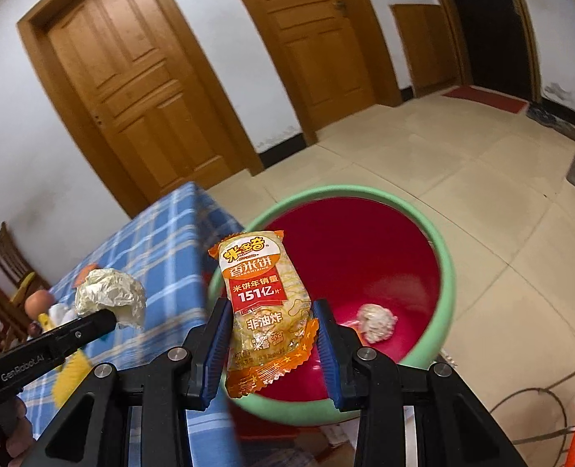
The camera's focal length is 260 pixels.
Pixel (485,179) — depth? [cm] A rough figure will do. Reply in plain English. -> The camera sees pixel (485,179) at a depth of 91 cm.
Compare the depth of pixel (75,243) and pixel (359,80); which is closer to the camera? Reply in plain English. -> When pixel (75,243) and pixel (359,80) are compared by distance to the camera, the closer is pixel (75,243).
how about pixel (237,266), is it farther than 9 cm from the camera
Yes or no? -> yes
Does the gap between the lens and pixel (164,276) exceed 10 cm? Yes or no? -> yes
Is distance camera to pixel (215,441) smaller than 20 cm? Yes or no? -> yes
In this picture, how far from the camera is pixel (356,427)? [cm] A rough figure will do. Reply in plain English. -> The range from the camera to pixel (356,427) is 29 cm.
